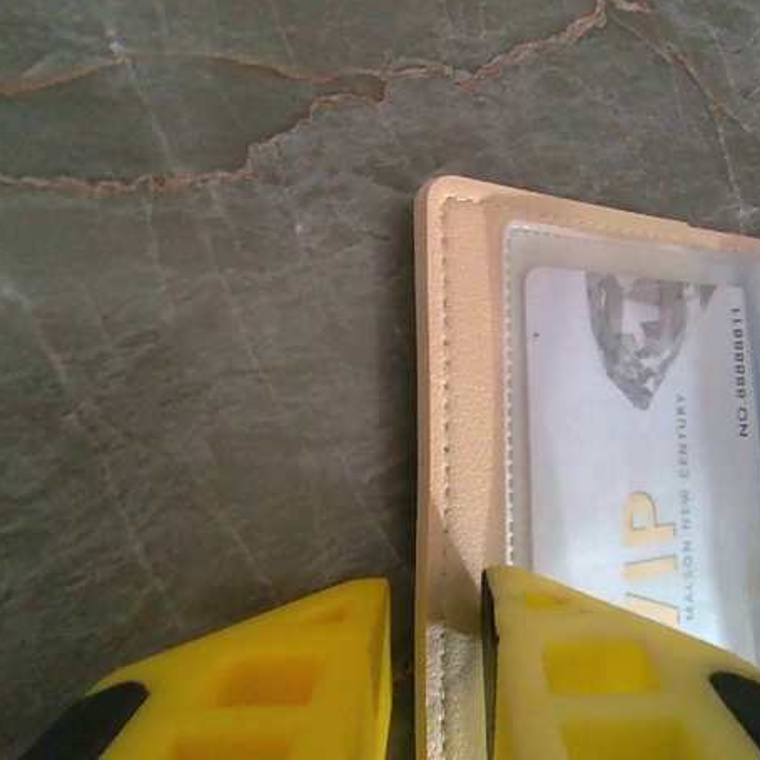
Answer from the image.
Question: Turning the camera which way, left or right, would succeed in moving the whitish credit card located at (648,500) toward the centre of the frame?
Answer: right

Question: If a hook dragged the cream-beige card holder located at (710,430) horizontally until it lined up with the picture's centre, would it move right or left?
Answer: left

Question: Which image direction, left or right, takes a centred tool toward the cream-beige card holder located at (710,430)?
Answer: right

